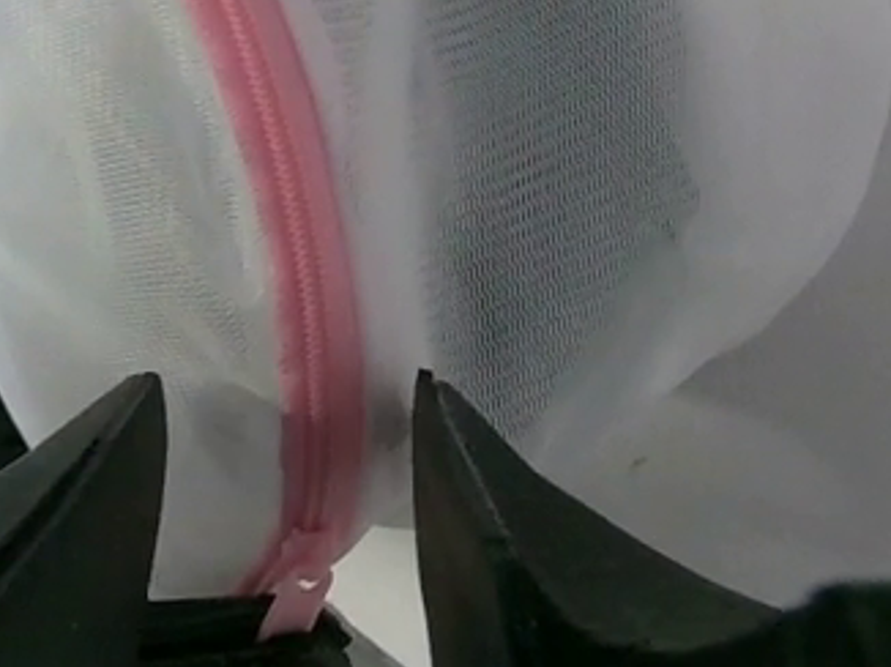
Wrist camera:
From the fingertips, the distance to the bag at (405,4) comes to 6 centimeters.
